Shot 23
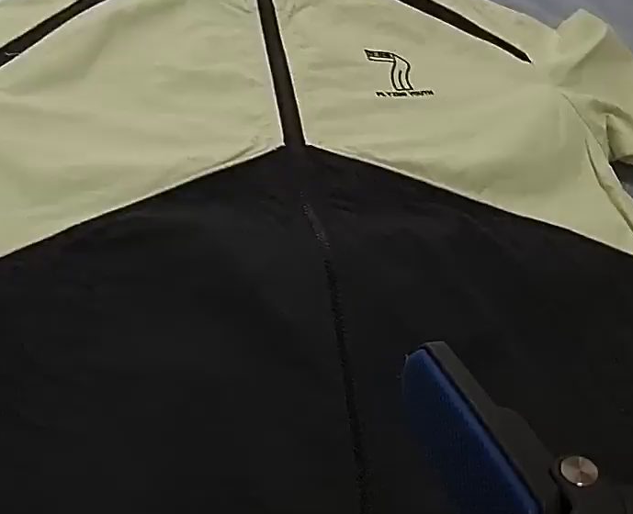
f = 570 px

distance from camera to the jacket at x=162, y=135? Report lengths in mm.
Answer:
370 millimetres
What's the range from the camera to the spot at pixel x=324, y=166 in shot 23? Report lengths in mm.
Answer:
379 millimetres
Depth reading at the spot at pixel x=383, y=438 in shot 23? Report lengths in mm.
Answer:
266 millimetres
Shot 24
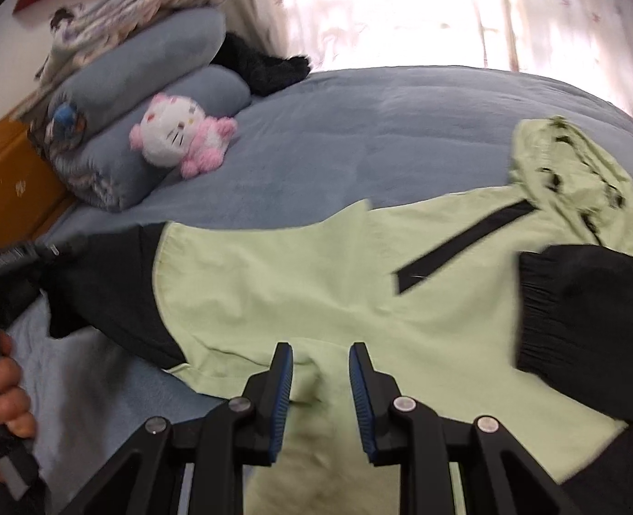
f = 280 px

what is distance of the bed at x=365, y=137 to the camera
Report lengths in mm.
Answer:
455 millimetres
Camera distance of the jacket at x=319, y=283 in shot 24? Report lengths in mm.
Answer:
238 millimetres
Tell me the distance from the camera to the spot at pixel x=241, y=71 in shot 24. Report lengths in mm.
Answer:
864 millimetres
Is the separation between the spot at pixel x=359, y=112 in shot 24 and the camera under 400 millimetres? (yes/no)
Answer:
No
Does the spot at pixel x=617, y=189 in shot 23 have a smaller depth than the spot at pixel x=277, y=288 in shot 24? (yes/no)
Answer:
No
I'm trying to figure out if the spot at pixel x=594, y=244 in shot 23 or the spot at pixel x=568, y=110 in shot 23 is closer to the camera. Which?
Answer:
The spot at pixel x=594, y=244 in shot 23
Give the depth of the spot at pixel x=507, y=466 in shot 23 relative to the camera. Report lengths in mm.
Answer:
82 millimetres
